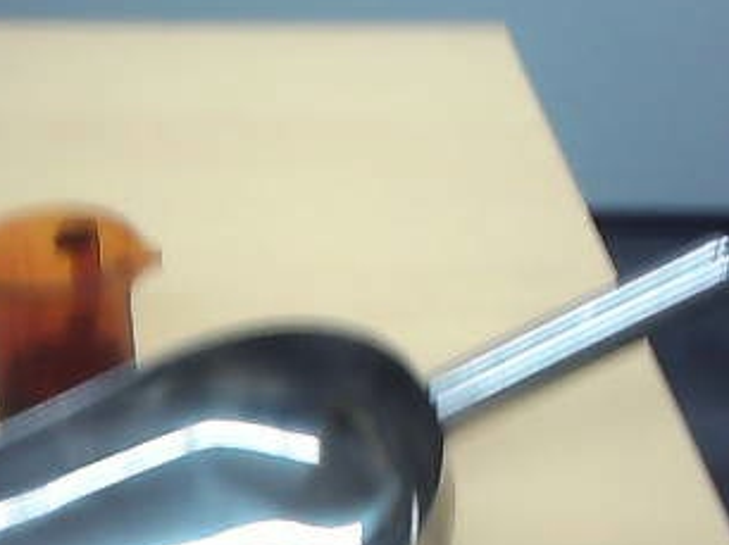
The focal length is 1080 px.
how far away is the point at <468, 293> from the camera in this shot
461 millimeters
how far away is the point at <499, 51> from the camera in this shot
734 millimeters
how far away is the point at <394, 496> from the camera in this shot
296 millimeters
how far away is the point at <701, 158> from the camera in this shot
1992 millimeters
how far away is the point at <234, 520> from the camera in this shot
304 millimeters
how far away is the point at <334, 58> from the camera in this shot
717 millimeters
